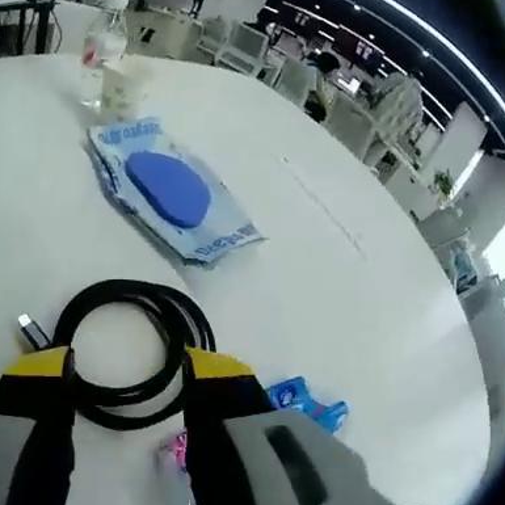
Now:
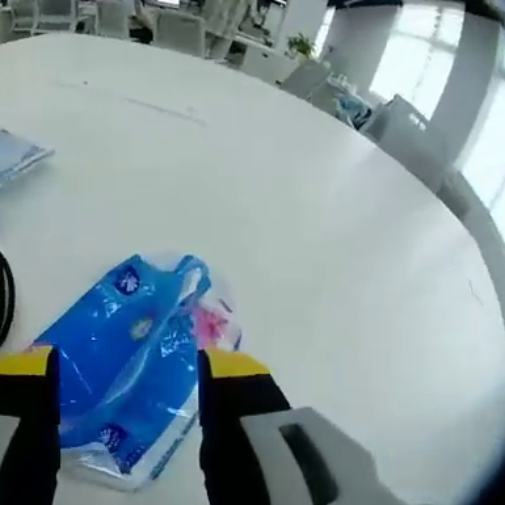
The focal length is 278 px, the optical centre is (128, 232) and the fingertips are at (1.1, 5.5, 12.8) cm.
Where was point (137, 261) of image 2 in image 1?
[300, 383]
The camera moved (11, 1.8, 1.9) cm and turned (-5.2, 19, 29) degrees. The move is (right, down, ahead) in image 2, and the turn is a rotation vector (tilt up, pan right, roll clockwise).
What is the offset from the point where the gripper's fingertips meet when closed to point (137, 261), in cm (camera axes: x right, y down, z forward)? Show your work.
In image 1: (300, 383)
Lens distortion: too large to triangulate
Depth ≈ 19.4 cm
Right of the camera = (x − centre x) × depth ÷ focal length = (137 − 128) × 19.4 ÷ 278 = 0.6 cm
Down from the camera = (y − centre y) × depth ÷ focal length = (261 − 232) × 19.4 ÷ 278 = 2.0 cm
Offset = (right, down, depth) − fingertips = (0.6, 2.0, 19.4) − (1.1, 5.5, 12.8) = (-0.5, -3.5, 6.6) cm
If I closed now, would that point be between the fingertips? no
